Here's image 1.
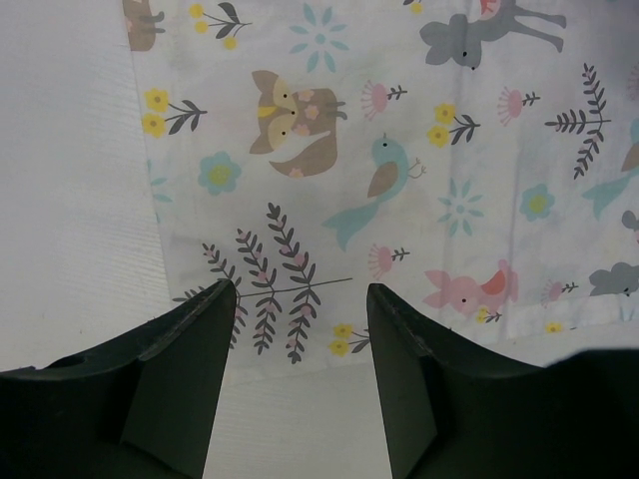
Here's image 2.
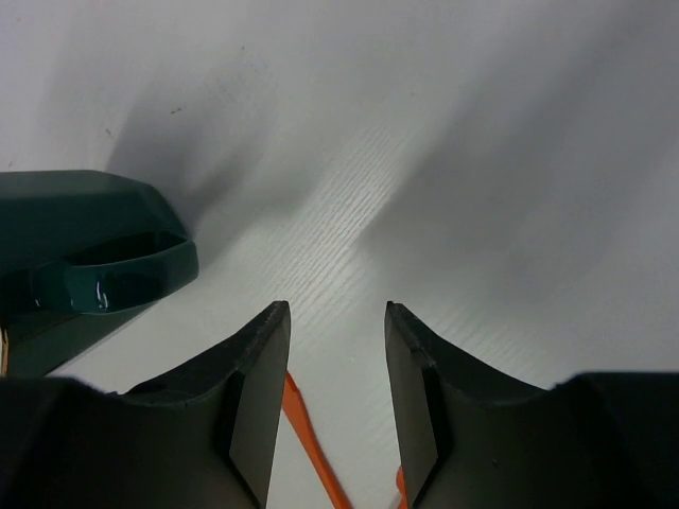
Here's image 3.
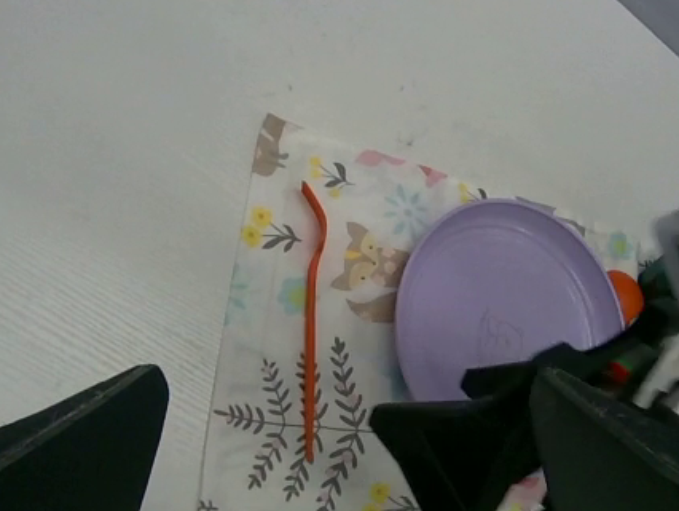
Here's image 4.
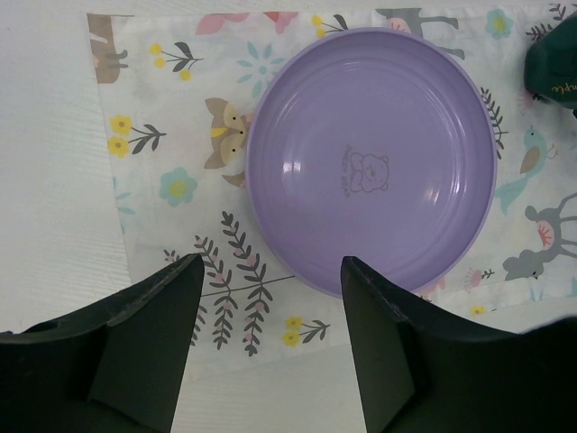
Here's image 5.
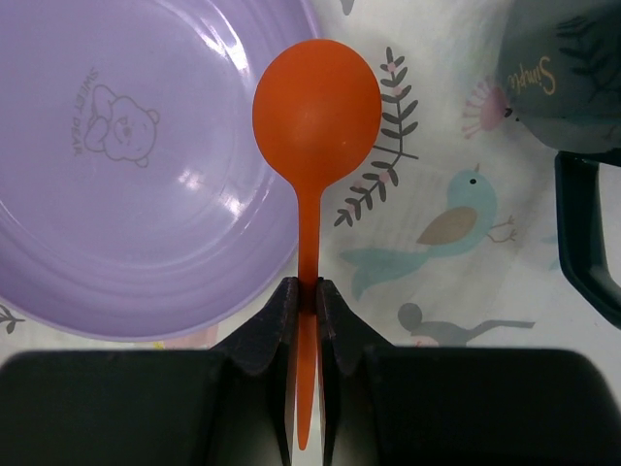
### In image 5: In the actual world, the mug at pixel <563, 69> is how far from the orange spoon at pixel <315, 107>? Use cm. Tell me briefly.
Around 6.7cm.

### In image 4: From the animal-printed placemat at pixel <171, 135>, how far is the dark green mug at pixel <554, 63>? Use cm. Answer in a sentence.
I get 29.2cm.

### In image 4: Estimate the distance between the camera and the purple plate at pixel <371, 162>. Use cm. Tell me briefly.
Close to 27.6cm.

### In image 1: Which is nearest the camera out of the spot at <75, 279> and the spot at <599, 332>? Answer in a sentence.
The spot at <75, 279> sits closer.

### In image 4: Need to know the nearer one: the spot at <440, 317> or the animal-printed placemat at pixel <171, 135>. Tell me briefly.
The spot at <440, 317>, it seems.

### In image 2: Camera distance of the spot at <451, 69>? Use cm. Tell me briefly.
Roughly 17.0cm from the viewpoint.

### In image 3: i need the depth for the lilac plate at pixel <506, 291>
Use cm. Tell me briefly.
45.5cm from the camera.

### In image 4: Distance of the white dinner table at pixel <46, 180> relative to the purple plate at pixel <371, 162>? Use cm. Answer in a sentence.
I get 23.2cm.

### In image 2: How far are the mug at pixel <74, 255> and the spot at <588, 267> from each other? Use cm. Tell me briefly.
Close to 20.0cm.

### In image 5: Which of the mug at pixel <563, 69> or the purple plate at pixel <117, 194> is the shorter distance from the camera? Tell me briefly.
The mug.

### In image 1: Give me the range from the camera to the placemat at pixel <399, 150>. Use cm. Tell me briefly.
Depth: 25.7cm.

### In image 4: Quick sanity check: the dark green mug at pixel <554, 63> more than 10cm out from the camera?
yes

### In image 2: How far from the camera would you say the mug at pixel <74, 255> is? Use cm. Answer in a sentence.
I'd estimate 14.3cm.

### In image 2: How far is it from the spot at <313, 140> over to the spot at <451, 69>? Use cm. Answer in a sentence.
I'd say 6.6cm.

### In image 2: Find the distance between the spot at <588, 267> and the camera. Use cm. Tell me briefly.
Maybe 17.5cm.

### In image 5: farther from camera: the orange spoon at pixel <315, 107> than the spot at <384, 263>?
no

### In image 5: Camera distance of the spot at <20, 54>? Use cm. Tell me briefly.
Depth: 16.7cm.

